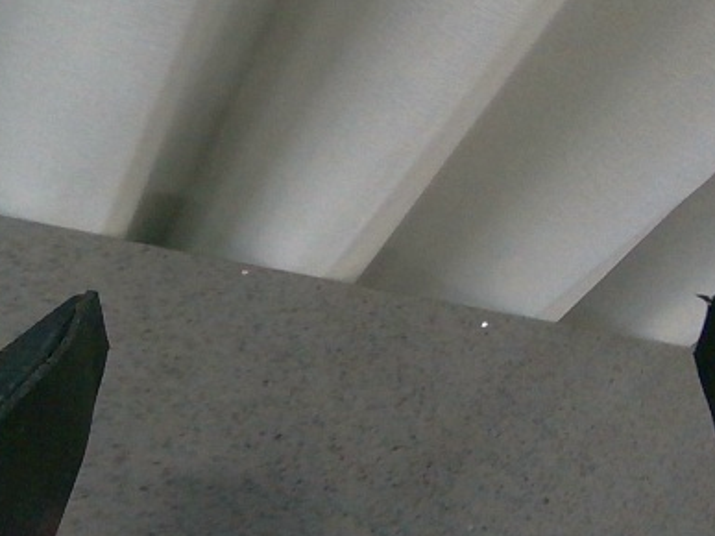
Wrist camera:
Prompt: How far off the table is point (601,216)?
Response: 97 mm

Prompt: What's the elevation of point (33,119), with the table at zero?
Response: 58 mm

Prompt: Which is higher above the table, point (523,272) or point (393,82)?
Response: Point (393,82)

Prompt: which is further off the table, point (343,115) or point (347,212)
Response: Point (343,115)

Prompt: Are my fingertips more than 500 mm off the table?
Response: No

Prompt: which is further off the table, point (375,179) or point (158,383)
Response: Point (375,179)

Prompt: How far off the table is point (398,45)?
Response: 149 mm

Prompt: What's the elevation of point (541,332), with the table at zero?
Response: 0 mm

